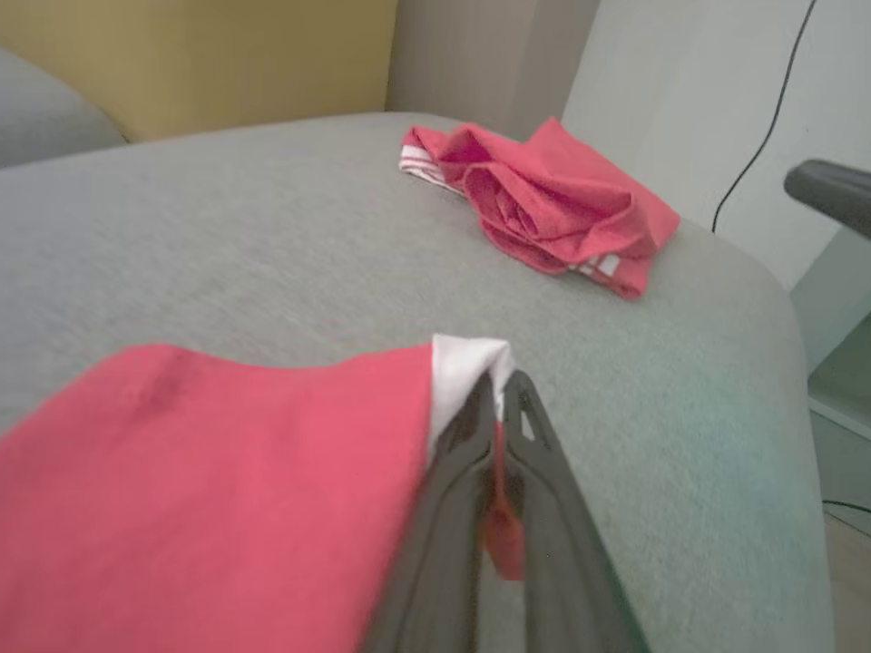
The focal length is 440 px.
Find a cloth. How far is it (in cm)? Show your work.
Position in the image: (571, 216)
Opposite edges: (455, 129), (648, 274)
Size in the image = sqrt((648 - 455)**2 + (274 - 129)**2) = 241 px
True size ~ 15.3 cm
Distance from the camera = focal length * true size / size in the image = 440 * 15.3 / 241 = 27.9 cm
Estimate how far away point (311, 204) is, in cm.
25.3
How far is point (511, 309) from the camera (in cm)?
23.2
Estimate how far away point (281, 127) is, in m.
0.361
